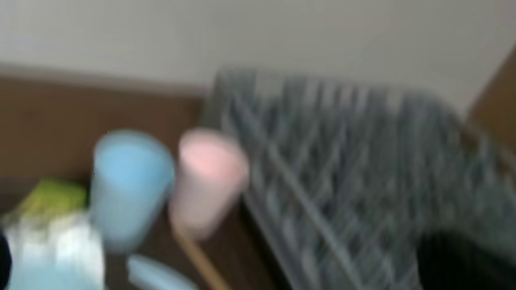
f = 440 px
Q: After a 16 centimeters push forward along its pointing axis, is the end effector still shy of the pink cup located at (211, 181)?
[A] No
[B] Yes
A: B
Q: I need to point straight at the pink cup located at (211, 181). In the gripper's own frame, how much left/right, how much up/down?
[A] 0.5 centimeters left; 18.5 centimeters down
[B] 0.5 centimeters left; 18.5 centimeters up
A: A
